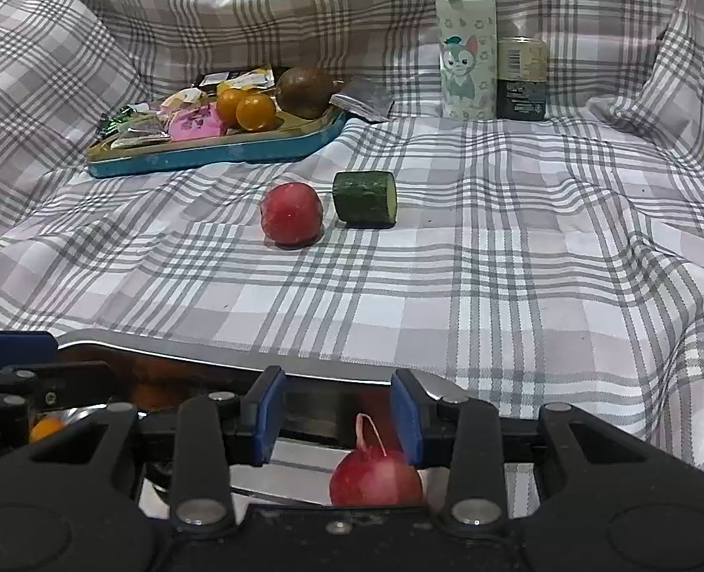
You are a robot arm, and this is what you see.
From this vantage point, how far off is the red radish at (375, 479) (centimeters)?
16.2
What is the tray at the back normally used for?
A tray is normally used for holding, carrying or serving things such as food.
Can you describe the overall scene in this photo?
A gripper with dark arms and blue finger pads reaches over a plaid cloth, with a shiny metal container and a round red item just below it. Further back, another round red item sits beside a cut piece of a green vegetable. Behind them are a blue-edged tray of fruit and small packets, a pale cylinder with a cartoon character on it, and a can.
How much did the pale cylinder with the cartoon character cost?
I can't tell its price from the photo.
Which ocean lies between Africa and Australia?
The Indian Ocean lies between Africa and Australia.
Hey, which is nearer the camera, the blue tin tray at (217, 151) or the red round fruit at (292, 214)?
red round fruit
